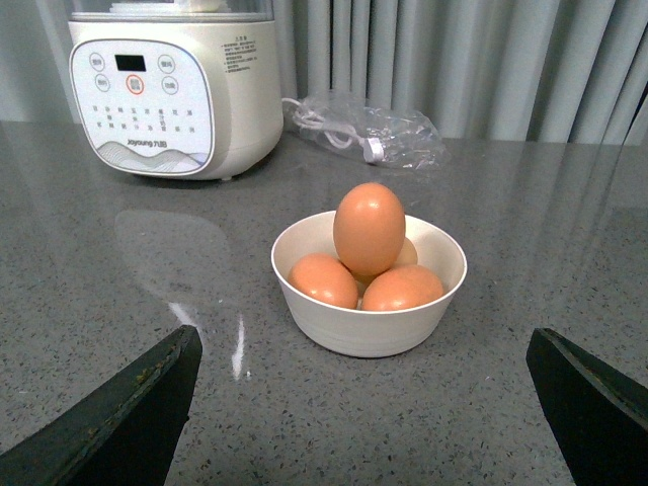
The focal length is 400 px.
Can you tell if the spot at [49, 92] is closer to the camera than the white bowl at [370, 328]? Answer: No.
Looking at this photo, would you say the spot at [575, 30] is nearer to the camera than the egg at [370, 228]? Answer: No.
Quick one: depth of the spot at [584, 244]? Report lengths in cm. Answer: Maybe 35.9 cm.
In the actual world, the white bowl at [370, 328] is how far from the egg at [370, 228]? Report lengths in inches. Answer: Around 2.2 in.
